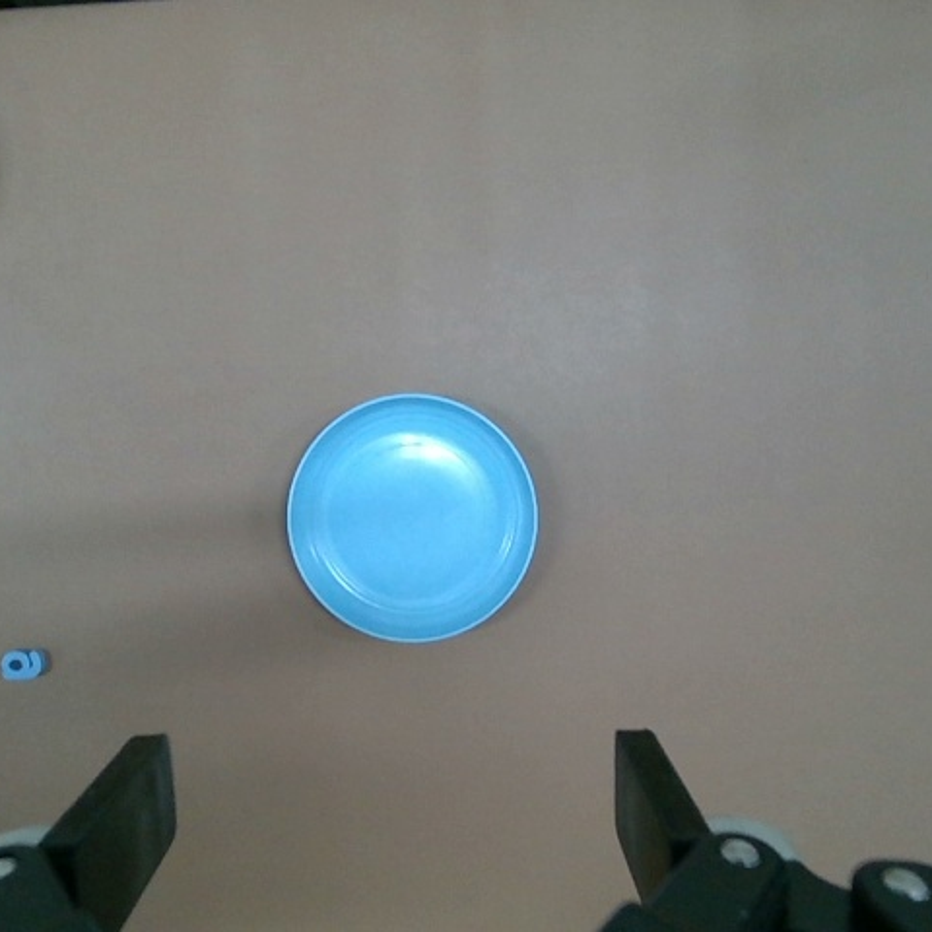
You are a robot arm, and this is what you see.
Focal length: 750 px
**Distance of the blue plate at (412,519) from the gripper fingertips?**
44.5 centimeters

